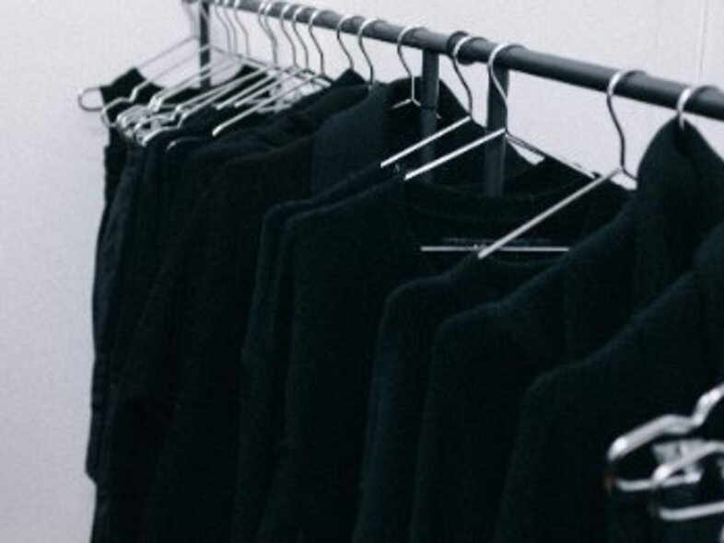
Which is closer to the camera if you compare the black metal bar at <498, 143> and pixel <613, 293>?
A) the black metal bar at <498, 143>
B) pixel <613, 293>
B
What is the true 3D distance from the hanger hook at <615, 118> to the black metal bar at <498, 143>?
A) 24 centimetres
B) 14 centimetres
A
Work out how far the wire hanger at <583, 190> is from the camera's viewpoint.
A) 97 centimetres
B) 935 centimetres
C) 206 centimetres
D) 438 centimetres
C
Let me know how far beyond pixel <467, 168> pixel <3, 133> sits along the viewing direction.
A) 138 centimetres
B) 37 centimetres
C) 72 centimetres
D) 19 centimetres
C
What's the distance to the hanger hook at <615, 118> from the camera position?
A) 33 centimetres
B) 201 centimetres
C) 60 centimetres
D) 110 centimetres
B
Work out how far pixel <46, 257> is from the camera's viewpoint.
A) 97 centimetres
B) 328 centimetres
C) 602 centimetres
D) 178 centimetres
B
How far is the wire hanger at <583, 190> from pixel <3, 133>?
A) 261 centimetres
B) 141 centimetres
B
